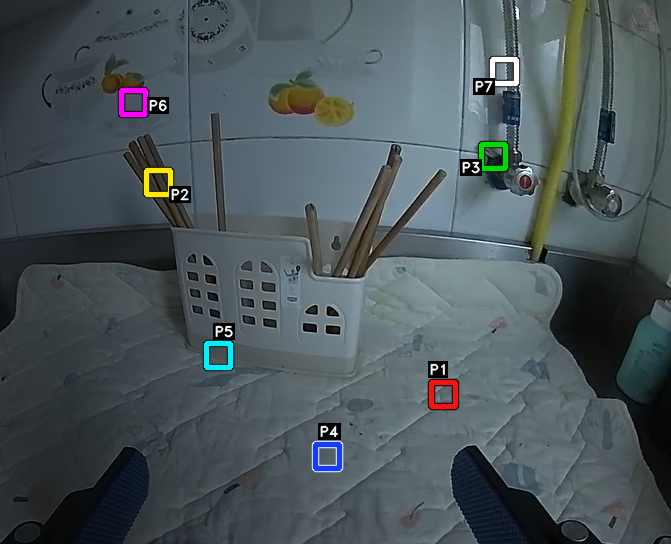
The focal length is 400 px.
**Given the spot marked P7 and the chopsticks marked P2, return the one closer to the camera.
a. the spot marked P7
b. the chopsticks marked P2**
b

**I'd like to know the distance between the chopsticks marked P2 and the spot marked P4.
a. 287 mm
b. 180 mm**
a

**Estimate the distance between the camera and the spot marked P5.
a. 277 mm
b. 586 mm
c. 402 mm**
c

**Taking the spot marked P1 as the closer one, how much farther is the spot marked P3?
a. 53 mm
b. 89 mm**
b

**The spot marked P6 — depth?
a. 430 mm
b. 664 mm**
a

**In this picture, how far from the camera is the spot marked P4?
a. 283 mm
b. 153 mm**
a

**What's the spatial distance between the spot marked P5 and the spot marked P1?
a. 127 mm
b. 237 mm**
b

